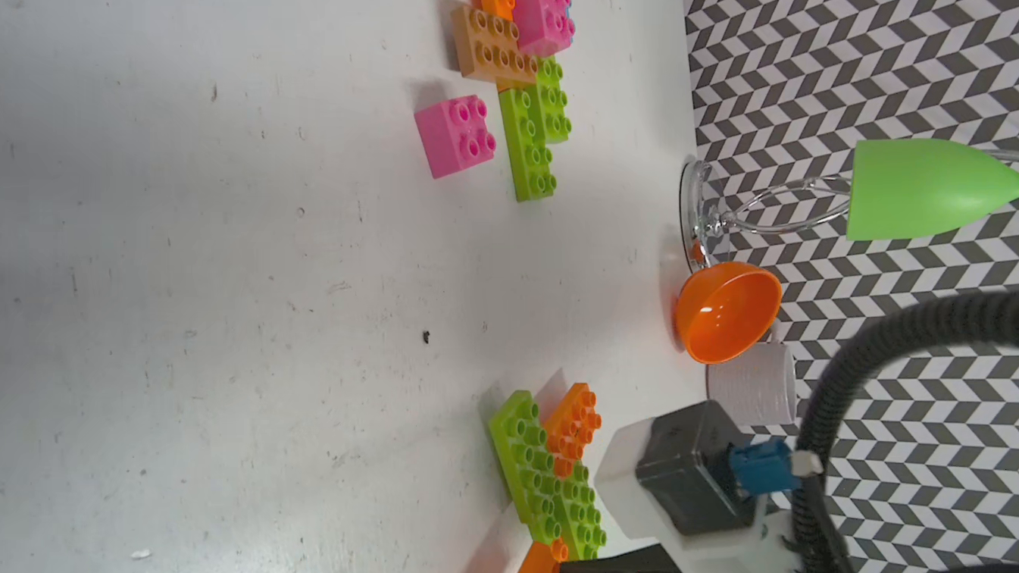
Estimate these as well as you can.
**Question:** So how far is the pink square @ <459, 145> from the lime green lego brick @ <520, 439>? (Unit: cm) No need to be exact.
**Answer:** Somewhere around 15 centimeters.

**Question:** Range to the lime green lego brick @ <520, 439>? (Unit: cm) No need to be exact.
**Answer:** 28 centimeters.

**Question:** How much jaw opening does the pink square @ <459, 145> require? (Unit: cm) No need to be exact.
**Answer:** Around 3 centimeters, I'd say.

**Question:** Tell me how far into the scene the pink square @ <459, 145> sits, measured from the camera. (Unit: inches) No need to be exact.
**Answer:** Looks like 10 inches.

